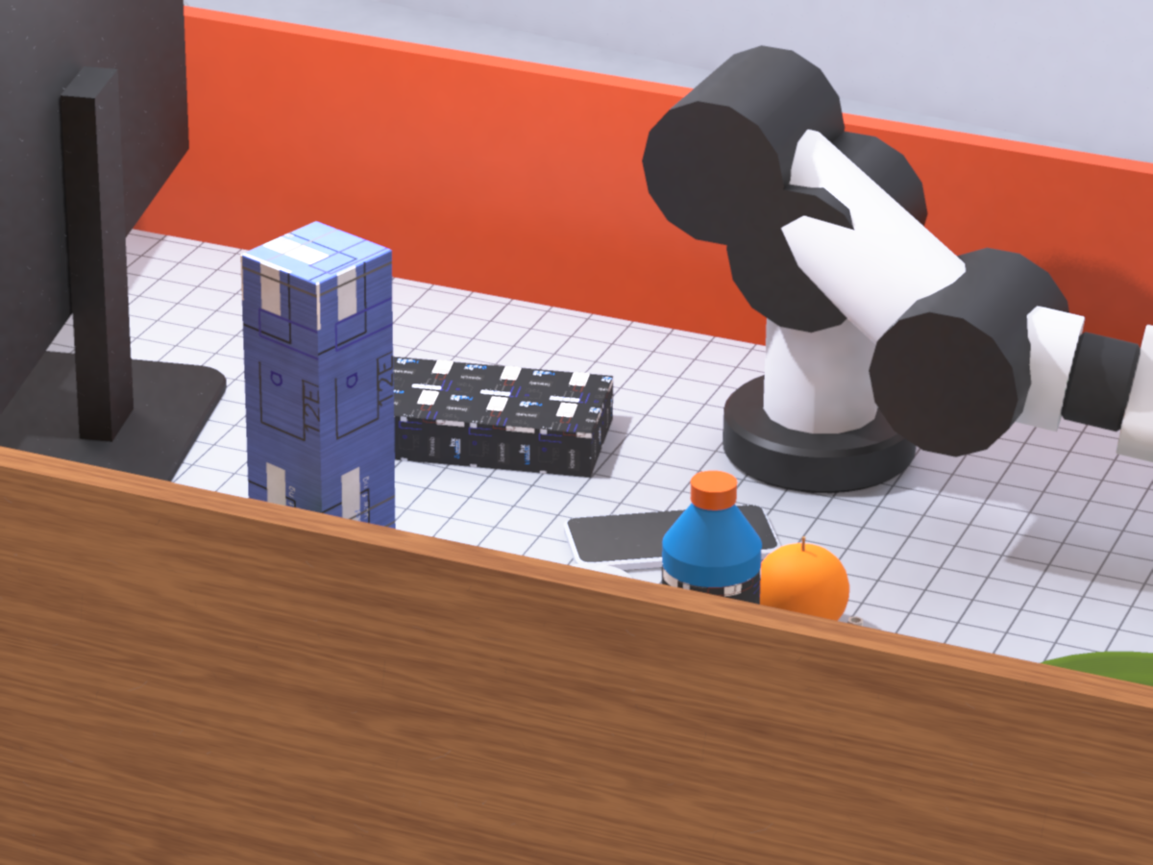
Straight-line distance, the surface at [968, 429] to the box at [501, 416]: 0.4 m.
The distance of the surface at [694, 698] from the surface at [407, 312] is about 1.1 m.
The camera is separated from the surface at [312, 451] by 2.7 m.
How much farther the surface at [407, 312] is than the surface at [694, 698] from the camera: 1.1 m.
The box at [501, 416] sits 2.9 m from the camera.
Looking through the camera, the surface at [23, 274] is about 2.7 m away.
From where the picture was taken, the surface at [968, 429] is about 2.7 m away.
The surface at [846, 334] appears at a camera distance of 2.8 m.
